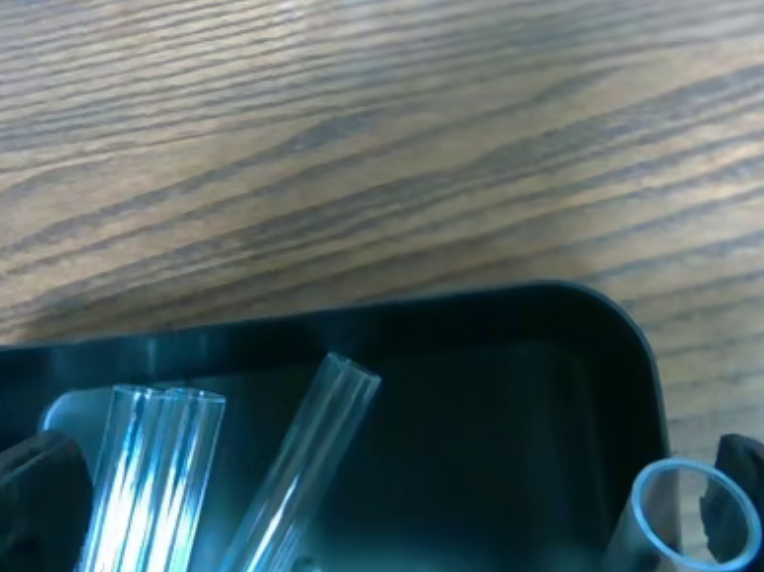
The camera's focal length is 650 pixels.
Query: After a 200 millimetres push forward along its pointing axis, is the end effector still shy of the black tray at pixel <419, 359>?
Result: no
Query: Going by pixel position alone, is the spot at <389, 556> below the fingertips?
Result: yes
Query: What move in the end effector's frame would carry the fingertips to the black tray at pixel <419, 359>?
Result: 5 millimetres right; 33 millimetres down; 76 millimetres forward
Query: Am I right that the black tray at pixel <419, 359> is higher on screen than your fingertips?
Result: yes
